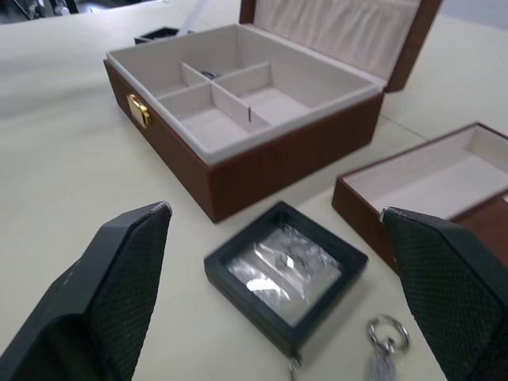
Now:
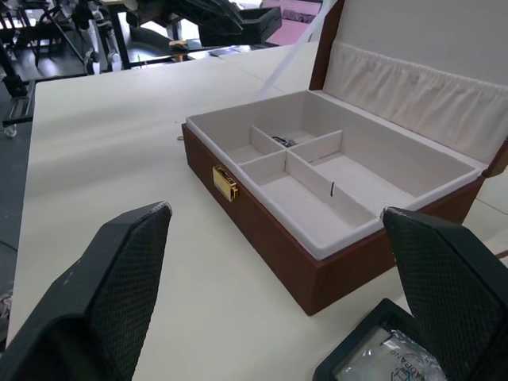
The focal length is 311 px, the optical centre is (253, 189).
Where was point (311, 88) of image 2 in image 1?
[241, 21]
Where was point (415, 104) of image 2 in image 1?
[331, 28]
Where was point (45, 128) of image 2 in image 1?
out of view
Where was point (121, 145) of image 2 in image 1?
[51, 90]
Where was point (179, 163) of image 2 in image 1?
[110, 104]
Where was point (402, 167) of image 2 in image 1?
[320, 92]
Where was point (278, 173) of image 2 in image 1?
[204, 106]
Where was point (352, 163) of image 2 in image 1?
[279, 94]
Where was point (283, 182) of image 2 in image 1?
[209, 114]
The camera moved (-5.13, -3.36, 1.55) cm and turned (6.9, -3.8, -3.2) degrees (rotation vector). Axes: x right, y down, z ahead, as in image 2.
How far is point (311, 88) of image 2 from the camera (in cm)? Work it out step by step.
Match in image 1: (241, 21)
Lens distortion: small
With the camera's turn undone = (241, 21) rotated by (-6.9, 3.8, 3.2) degrees = (270, 67)
Disparity in x = 270 - 311 = -41 px
Pixels from centre = 270 - 253 = 17 px
Depth = (focal length * move right - pixels from centre * move ahead) / disparity = (311 * (-5.13) - 17 * 1.55) / (-41) = (-1595.43 - 26.35) / (-41) = -1621.78 / (-41) = 39.6 cm
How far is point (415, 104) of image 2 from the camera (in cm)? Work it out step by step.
Match in image 1: (331, 28)
Lens distortion: small
With the camera's turn undone = (331, 28) rotated by (-6.9, 3.8, 3.2) degrees = (356, 75)
Disparity in x = 356 - 415 = -59 px
Pixels from centre = 356 - 253 = 103 px
Depth = (focal length * move right - pixels from centre * move ahead) / disparity = (311 * (-5.13) - 103 * 1.55) / (-59) = (-1595.43 - 159.65) / (-59) = -1755.08 / (-59) = 29.7 cm
